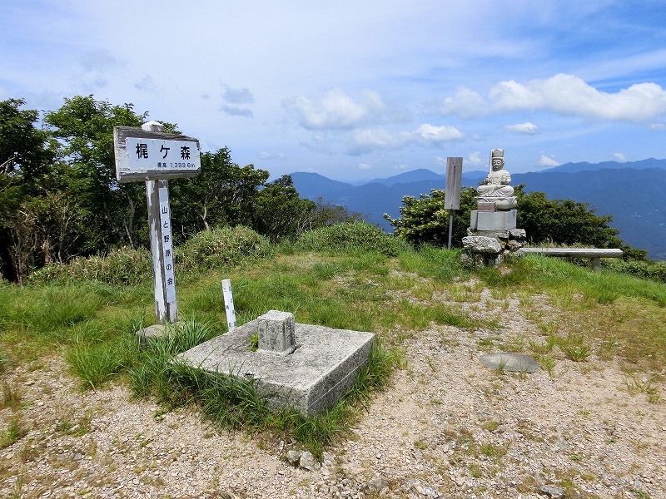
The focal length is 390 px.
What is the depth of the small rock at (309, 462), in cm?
262.7
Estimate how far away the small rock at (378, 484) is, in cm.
250.8
